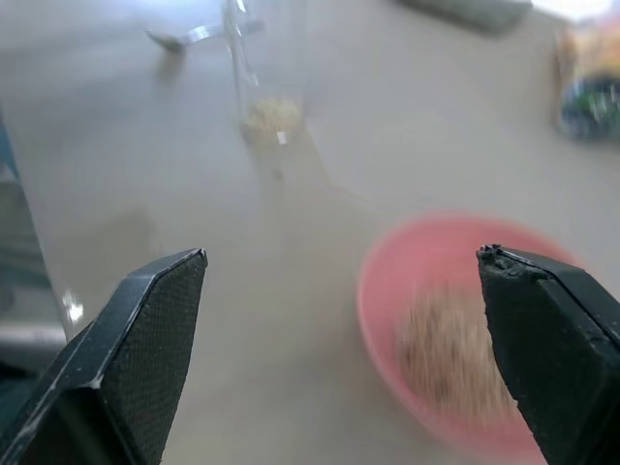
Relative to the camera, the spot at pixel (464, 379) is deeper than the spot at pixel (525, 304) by 137 millimeters.
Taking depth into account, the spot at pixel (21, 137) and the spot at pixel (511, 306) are 465 millimeters apart.
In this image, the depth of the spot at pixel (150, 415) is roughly 66 millimeters.
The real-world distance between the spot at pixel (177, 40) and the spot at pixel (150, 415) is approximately 566 millimeters.
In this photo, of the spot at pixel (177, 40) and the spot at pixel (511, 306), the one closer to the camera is the spot at pixel (511, 306).
